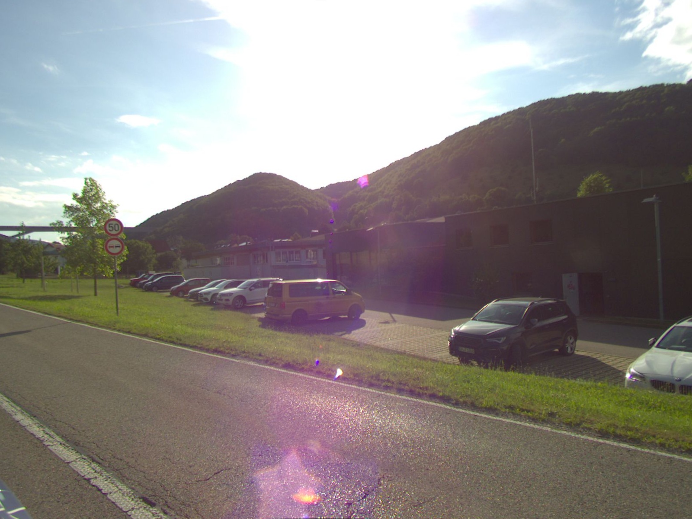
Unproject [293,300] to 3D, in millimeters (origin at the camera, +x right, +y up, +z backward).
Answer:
(-2312, -1719, -18609)

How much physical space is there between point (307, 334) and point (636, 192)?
52.0 ft

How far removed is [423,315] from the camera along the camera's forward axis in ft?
74.4

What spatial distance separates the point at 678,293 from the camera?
18.8 m

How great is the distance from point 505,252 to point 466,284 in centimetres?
338

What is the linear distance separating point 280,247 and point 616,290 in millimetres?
40872

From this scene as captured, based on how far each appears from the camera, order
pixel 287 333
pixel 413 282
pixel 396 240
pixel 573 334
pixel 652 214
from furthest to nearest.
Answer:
pixel 396 240 → pixel 413 282 → pixel 652 214 → pixel 287 333 → pixel 573 334

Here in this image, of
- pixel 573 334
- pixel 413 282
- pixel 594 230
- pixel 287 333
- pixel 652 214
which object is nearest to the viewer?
pixel 573 334

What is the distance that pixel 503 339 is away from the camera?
1078cm

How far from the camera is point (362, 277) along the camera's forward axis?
33.2 m

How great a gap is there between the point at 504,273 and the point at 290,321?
13.5 meters

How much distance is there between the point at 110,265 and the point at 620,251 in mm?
29680

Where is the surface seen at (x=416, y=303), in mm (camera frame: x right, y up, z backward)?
(4341, -2693, -27157)

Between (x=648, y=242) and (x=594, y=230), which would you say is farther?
(x=594, y=230)

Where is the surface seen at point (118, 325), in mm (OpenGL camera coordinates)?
(-5888, -1655, -10863)

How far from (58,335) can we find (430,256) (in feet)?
78.4

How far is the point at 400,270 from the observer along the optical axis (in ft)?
95.0

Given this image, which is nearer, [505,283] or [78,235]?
[505,283]

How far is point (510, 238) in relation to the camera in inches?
978

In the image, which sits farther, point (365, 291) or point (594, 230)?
point (365, 291)

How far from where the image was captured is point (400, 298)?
29.5 metres

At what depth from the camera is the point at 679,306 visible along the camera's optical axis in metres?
18.9

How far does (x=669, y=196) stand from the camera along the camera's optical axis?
62.2 ft
